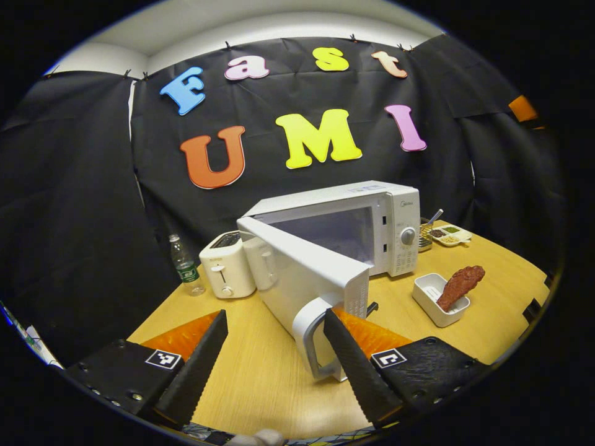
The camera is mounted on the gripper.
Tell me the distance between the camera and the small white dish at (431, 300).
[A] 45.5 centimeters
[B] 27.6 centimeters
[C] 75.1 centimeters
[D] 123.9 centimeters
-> [B]
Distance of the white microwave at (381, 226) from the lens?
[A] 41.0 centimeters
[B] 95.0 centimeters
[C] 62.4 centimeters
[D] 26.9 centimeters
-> [A]
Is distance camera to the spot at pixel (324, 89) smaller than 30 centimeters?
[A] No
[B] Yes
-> [A]
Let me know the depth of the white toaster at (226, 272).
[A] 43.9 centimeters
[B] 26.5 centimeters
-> [A]
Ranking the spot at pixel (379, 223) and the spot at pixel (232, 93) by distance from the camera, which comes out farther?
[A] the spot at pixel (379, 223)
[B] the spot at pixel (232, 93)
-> [B]
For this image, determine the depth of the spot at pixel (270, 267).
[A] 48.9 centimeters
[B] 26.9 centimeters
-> [B]
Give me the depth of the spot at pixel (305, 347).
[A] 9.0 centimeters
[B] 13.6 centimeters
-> [B]
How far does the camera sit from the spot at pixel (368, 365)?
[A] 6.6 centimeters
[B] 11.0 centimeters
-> [A]
